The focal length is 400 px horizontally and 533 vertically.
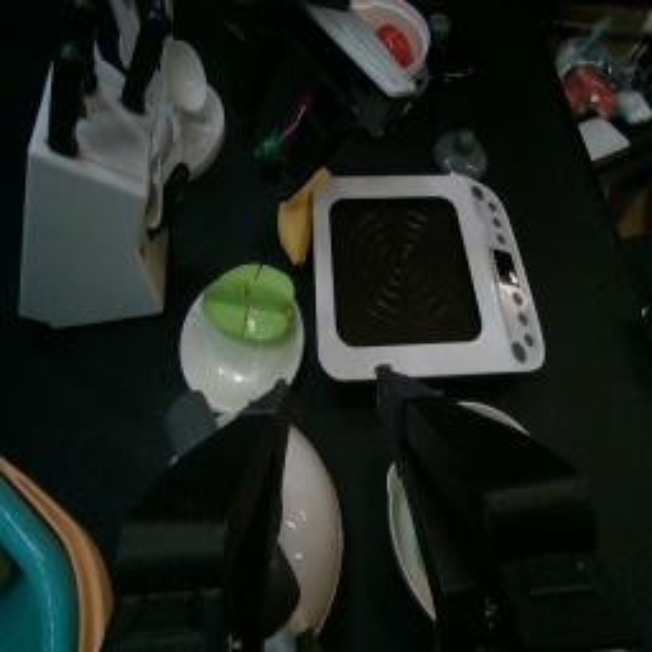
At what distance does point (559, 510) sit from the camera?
0.234 ft

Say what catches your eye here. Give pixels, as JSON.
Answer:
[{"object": "green apple", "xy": [248, 309]}]

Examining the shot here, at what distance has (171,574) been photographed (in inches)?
2.71

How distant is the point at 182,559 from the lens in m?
0.069
